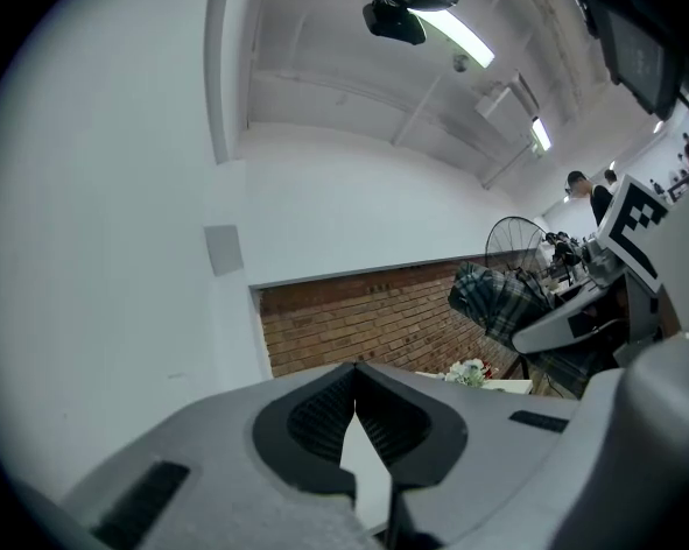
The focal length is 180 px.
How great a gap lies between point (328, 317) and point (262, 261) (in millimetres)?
502

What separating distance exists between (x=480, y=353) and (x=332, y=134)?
2.710m

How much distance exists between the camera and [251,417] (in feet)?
0.168

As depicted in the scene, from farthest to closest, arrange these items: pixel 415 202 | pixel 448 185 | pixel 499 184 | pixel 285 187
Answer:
pixel 499 184
pixel 448 185
pixel 415 202
pixel 285 187

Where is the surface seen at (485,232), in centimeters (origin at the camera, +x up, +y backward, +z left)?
(57.6, -189.9, -185.5)

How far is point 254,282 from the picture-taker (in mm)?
859

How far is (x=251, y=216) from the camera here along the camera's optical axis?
38.70 inches

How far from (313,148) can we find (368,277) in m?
1.297

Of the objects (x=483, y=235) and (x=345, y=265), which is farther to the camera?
(x=483, y=235)

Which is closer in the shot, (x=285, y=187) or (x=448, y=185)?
(x=285, y=187)

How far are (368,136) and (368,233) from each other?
62.67 inches

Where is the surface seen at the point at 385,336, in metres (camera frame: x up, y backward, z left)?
(-0.412, -1.120, -0.272)

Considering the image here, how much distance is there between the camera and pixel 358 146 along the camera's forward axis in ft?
5.501

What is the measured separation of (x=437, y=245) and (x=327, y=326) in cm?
115.6

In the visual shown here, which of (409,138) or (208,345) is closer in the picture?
(208,345)

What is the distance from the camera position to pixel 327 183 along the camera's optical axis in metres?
1.276

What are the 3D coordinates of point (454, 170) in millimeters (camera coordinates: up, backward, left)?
(1766, -2388, -1808)

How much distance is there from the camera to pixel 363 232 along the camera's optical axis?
1.194 meters

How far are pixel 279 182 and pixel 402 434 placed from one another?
1402mm

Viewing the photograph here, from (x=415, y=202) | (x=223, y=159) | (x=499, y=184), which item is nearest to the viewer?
(x=223, y=159)

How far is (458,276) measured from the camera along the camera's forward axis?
0.598ft

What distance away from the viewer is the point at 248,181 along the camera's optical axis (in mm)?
1077

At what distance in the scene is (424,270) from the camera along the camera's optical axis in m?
1.456
